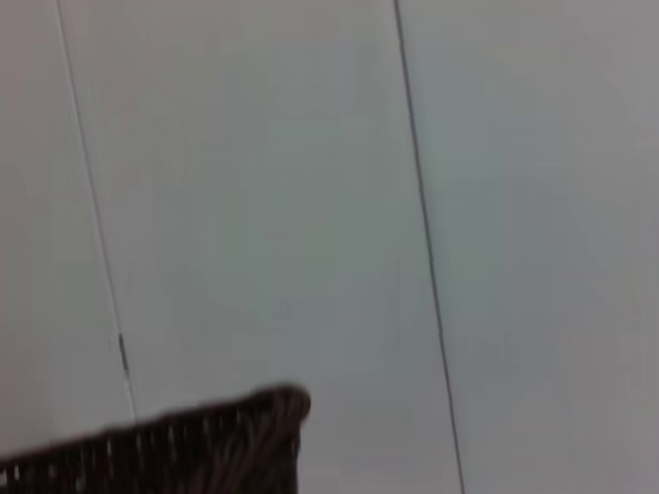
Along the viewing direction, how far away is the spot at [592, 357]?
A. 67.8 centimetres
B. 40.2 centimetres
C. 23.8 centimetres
B.
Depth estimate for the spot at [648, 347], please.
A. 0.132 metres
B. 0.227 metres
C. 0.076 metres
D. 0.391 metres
D.
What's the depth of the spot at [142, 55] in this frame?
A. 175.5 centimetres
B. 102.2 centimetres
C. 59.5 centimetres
C.
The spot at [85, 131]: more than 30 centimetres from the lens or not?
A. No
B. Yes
B.
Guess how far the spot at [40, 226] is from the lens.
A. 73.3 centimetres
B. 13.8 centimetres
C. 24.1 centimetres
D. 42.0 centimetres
A.
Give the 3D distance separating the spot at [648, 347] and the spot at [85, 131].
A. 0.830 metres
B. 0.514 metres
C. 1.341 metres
B.
